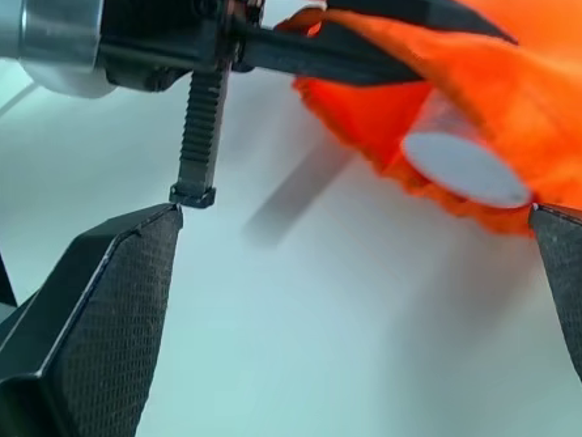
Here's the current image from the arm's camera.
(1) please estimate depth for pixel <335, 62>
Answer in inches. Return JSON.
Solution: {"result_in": 5.0}
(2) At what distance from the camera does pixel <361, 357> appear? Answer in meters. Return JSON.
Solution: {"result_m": 0.157}
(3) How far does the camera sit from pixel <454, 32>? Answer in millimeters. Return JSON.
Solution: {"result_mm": 119}
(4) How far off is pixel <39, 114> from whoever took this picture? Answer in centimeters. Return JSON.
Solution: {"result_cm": 25.8}
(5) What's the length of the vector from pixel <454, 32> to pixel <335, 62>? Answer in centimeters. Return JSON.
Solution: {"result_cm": 3.0}
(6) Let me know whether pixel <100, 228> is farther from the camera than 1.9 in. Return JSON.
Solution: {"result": true}
